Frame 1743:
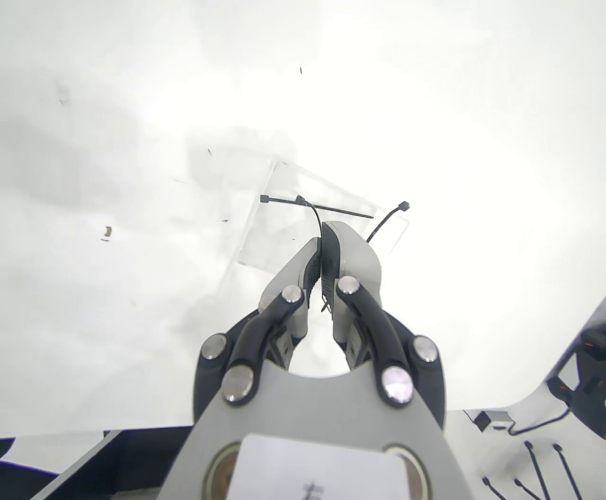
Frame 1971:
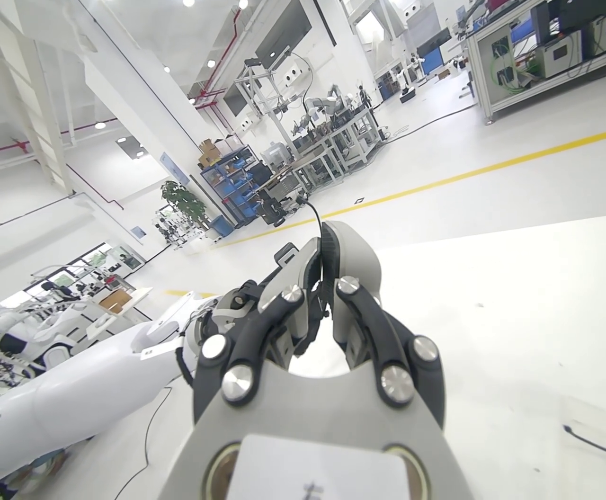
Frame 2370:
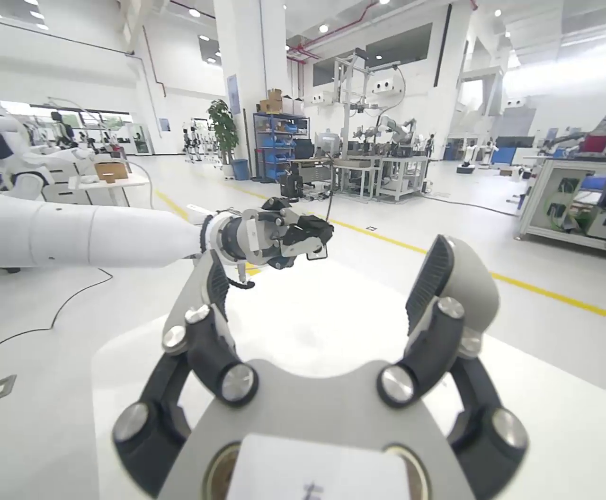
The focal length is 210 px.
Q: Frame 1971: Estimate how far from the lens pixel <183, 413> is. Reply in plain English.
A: The camera depth at pixel <183, 413> is 149.3cm.
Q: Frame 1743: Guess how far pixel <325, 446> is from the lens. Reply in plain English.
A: The range from the camera to pixel <325, 446> is 4.8cm.
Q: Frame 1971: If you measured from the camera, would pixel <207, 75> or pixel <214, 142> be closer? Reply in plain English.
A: The nearer to the camera, of pixel <207, 75> and pixel <214, 142>, is pixel <214, 142>.
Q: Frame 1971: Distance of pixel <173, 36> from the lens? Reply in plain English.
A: The camera depth at pixel <173, 36> is 434.4cm.
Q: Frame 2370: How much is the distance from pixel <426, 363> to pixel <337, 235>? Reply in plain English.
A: Pixel <426, 363> and pixel <337, 235> are 256.0cm apart.
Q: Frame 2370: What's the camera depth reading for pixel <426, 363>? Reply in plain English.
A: Relative to the camera, pixel <426, 363> sits at a depth of 6.2cm.
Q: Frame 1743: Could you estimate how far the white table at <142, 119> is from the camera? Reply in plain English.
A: The range from the camera to the white table at <142, 119> is 12.7cm.
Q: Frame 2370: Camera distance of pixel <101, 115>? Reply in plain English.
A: Measured from the camera, pixel <101, 115> is 498.6cm away.
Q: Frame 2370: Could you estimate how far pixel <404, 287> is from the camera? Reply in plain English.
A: The camera depth at pixel <404, 287> is 171.9cm.
